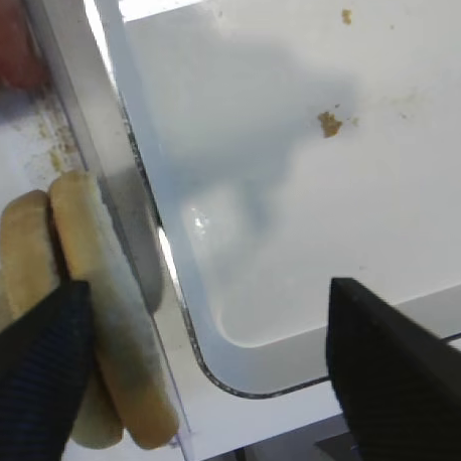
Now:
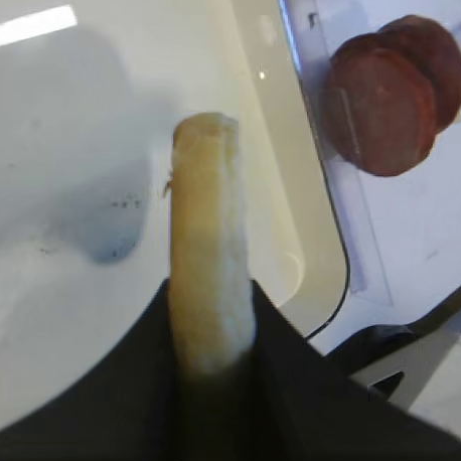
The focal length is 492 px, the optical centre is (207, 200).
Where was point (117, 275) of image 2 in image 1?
[460, 153]
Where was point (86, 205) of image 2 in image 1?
[447, 77]
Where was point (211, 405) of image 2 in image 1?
moved
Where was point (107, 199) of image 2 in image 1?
out of view
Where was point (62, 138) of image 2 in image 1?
[442, 5]
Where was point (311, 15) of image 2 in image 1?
out of view
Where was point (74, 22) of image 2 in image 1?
out of view
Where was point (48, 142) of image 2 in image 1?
[428, 8]
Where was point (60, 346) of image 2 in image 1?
[396, 209]
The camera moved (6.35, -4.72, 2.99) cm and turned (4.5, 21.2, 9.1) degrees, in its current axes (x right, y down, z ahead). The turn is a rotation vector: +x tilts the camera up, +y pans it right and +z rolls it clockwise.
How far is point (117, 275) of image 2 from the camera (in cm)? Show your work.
Match in image 1: (460, 153)
Lens distortion: small
With the camera's turn undone = (460, 153) rotated by (-4.5, -21.2, -9.1) degrees = (252, 173)
Disparity in x = 252 − 117 = 135 px
Pixels from centre = 252 − 207 = 45 px
Depth = (focal length × move right − pixels from centre × move ahead) ÷ disparity = (492 × 6.35 − 45 × 2.99) ÷ 135 = (3124.2 − 134.55) ÷ 135 = 2989.65 ÷ 135 = 22.1 cm
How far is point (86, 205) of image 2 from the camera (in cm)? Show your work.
Match in image 1: (447, 77)
Lens distortion: small
With the camera's turn undone = (447, 77) rotated by (-4.5, -21.2, -9.1) degrees = (230, 108)
Disparity in x = 230 − 86 = 144 px
Pixels from centre = 230 − 207 = 23 px
Depth = (focal length × move right − pixels from centre × move ahead) ÷ disparity = (492 × 6.35 − 23 × 2.99) ÷ 144 = (3124.2 − 68.77) ÷ 144 = 3055.43 ÷ 144 = 21.2 cm
